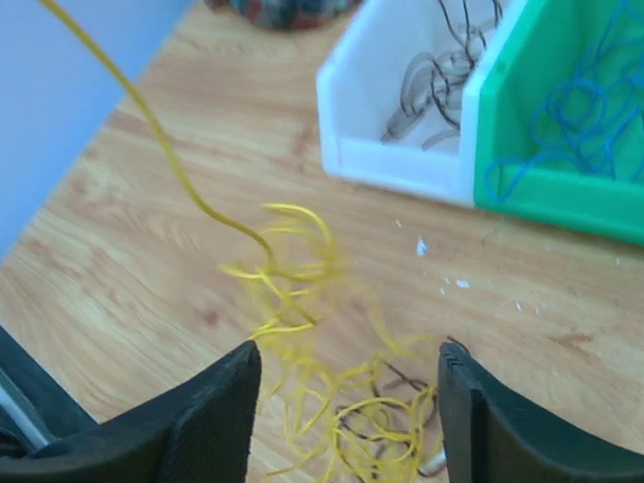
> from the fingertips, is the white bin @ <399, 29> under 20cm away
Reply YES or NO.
NO.
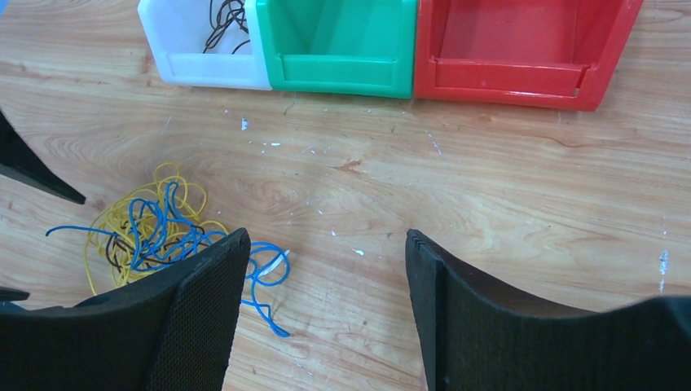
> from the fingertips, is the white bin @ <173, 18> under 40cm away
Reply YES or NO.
YES.
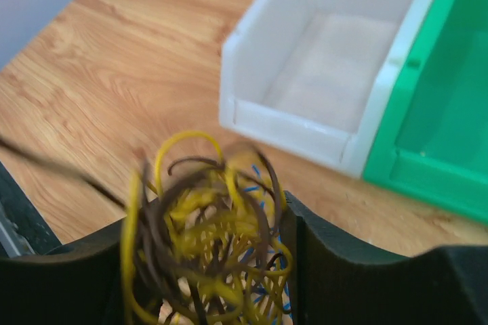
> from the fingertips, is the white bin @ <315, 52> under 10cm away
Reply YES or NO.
NO.
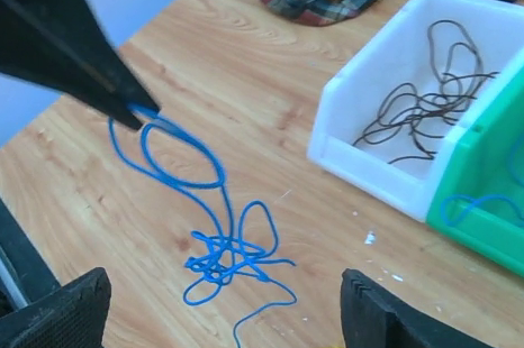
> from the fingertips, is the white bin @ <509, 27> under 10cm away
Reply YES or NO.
NO.
